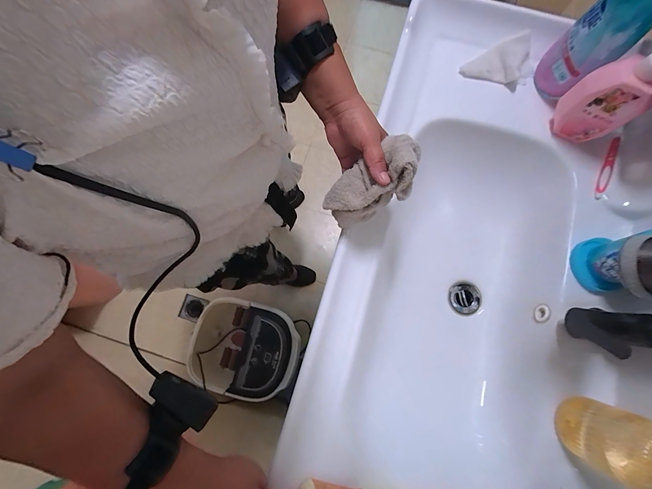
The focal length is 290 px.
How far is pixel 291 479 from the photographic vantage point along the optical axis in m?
0.39

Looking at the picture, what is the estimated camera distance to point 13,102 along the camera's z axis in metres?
0.12

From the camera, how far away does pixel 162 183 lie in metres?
0.19

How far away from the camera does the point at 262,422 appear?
3.158 feet

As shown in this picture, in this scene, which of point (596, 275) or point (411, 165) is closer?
point (411, 165)

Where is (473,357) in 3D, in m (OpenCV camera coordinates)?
(0.264, 0.204, 0.524)

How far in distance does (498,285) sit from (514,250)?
0.07 meters

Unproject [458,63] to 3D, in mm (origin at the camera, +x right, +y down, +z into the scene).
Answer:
(243, -333, 536)

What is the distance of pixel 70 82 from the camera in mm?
134

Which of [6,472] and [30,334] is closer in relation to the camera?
[30,334]

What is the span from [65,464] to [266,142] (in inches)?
13.41

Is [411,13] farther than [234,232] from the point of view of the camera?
Yes

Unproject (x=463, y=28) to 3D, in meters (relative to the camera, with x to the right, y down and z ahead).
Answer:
(0.256, -0.402, 0.543)

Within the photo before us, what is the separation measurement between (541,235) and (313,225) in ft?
3.03

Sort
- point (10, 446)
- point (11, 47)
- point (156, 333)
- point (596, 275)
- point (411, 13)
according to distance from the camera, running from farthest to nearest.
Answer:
point (156, 333), point (411, 13), point (596, 275), point (10, 446), point (11, 47)

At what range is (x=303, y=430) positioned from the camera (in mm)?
412

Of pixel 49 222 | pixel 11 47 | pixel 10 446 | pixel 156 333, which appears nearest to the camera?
pixel 11 47

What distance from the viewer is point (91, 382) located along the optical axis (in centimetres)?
27.2

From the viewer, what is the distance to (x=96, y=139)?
0.14 meters

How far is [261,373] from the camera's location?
3.175ft

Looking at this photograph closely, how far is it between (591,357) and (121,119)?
0.61 metres

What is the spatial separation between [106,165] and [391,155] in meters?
0.28

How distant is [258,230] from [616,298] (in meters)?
0.53
